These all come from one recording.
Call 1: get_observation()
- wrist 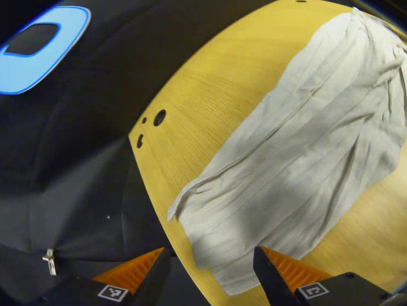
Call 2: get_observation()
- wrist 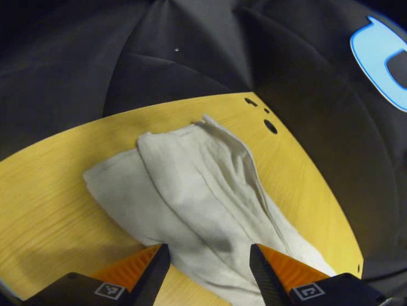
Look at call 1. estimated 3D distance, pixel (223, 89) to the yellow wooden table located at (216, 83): 3.9cm
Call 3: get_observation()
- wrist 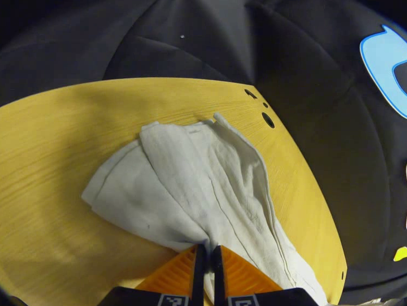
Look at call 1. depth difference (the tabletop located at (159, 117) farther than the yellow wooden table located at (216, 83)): 11.2cm
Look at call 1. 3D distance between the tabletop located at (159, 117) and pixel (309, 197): 42.9cm
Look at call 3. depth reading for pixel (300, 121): 51.2cm
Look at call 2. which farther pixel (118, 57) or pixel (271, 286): Pixel (118, 57)
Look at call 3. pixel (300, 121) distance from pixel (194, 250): 55.8cm
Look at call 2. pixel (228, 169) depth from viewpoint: 23.5cm
